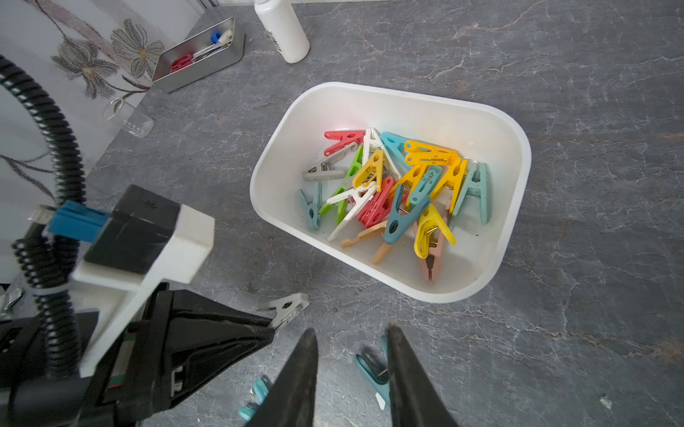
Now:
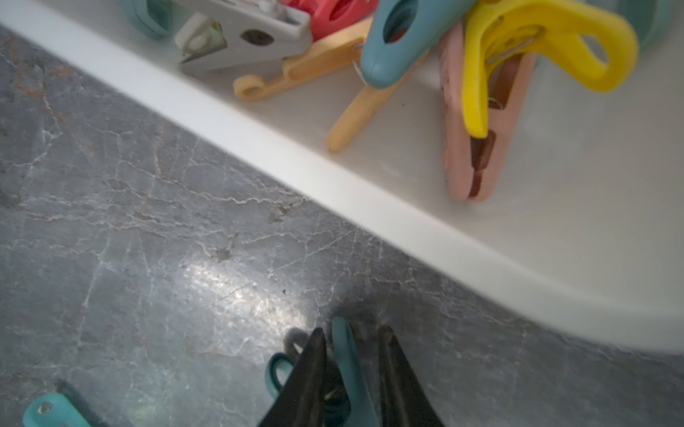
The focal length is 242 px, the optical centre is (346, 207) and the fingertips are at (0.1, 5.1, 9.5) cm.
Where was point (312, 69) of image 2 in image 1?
[367, 236]
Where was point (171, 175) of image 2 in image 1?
[315, 277]
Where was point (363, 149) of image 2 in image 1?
[388, 263]
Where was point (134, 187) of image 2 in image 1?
[301, 282]
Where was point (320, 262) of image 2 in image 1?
[375, 312]
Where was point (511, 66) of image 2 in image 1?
[435, 233]
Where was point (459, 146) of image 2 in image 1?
[421, 261]
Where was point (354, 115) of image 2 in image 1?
[382, 251]
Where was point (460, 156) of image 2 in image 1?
[423, 264]
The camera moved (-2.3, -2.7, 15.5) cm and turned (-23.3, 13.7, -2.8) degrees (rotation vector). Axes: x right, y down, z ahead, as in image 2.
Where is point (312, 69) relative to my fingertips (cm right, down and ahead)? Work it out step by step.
Match in image 1: (367, 236)
Lens distortion: small, but non-square pixels can throw off triangulation
Estimated depth ≈ 8.9 cm
Right of the camera ≈ -1.2 cm
Down from the camera ≈ -4.7 cm
Offset = (right, down, depth) − fingertips = (-1.2, -4.7, 8.9) − (0.1, 5.1, 9.5) = (-1.3, -9.8, -0.6) cm
Between the fingers? no
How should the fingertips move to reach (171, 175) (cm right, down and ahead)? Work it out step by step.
Match in image 1: (315, 277)
Lens distortion: small
Without the rotation = (315, 277) rotated by (23.3, -13.7, 2.8) degrees = (253, 174)
Disparity in x = 253 − 171 = 82 px
Pixels from centre = 253 − 346 = -93 px
Depth = (focal length × move right − pixels from centre × move ahead) ÷ disparity = (242 × (-2.3) − (-93) × 15.5) ÷ 82 = (-556.6 − (-1441.5)) ÷ 82 = 884.9 ÷ 82 = 10.8 cm
Right of the camera ≈ -7.9 cm
Down from the camera ≈ -1.3 cm
Offset = (right, down, depth) − fingertips = (-7.9, -1.3, 10.8) − (0.1, 5.1, 9.5) = (-8.0, -6.4, 1.3) cm
Between the fingers? no
